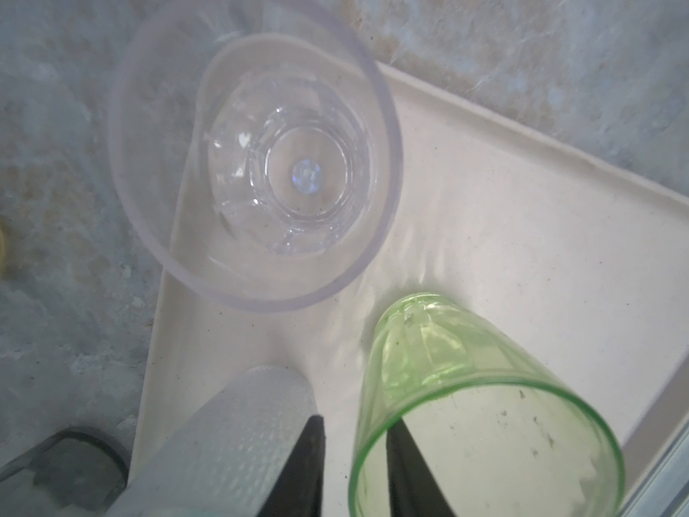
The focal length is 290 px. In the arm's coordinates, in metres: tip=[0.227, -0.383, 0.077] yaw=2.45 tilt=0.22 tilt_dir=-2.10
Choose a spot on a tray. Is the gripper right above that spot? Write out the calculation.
Tray: pixel (627, 282)
Where the gripper would land: (359, 427)
Error right in the image ≈ 0.129 m
Error up in the image ≈ 0.029 m
Image right, in the arm's axes = (cos(yaw), sin(yaw)) = (cos(2.45), sin(2.45)) = (-0.770, 0.638)
Image up, in the arm's axes = (-sin(yaw), cos(yaw)) = (-0.638, -0.770)
Move = error right * image right + error up * image up = 0.129 * (-0.770, 0.638) + 0.029 * (-0.638, -0.770) = (-0.118, 0.060) m
Target = tip + move = (0.227, -0.383) + (-0.118, 0.060) = (0.109, -0.323) m
Distance to move = sqrt((-0.118)^2 + 0.060^2) = 0.132 m
Lined up (within 0.02 m)? 0.132 >= 0.02, so no
